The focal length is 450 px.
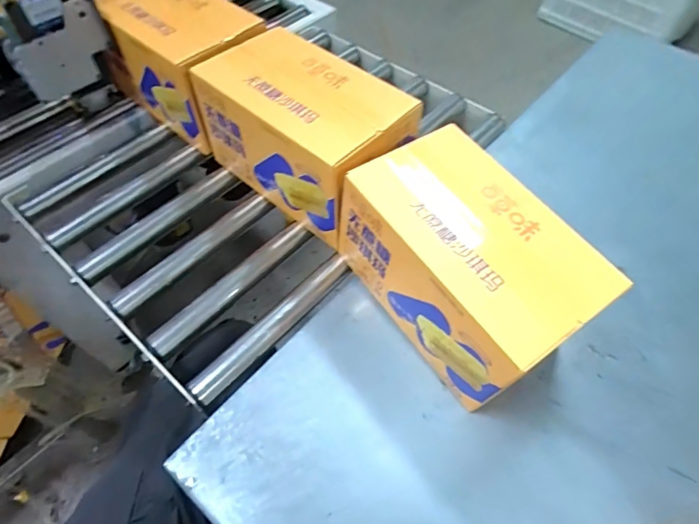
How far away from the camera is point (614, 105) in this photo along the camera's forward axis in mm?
641

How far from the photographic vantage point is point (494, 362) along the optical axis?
347mm

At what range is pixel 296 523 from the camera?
37.2 centimetres

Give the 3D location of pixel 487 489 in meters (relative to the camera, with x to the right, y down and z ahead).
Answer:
(0.120, 0.198, 0.389)

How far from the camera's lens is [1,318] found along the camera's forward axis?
0.955 m

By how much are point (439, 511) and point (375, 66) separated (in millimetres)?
634

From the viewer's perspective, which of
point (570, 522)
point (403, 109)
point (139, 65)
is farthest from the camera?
point (139, 65)

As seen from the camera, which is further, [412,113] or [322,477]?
[412,113]

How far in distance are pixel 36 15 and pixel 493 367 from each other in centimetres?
58.4

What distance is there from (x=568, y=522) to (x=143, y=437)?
1.422 feet

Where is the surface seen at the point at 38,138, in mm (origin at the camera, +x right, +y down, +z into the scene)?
(-431, -171, 620)

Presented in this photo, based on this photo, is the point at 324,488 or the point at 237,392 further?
the point at 237,392

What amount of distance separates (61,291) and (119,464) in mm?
334

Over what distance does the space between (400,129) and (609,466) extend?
0.371 meters

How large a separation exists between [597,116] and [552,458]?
1.585ft

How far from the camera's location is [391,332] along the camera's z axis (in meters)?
0.475

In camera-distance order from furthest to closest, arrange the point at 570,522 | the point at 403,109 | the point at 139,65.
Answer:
the point at 139,65 > the point at 403,109 > the point at 570,522

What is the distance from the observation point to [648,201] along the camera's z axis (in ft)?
1.889

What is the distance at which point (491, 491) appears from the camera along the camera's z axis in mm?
388

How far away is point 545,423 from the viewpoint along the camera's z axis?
16.71 inches

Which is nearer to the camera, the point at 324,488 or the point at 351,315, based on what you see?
the point at 324,488

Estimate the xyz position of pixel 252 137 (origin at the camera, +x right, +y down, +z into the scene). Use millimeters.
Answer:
(-105, -135, 482)

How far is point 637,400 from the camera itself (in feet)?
1.435
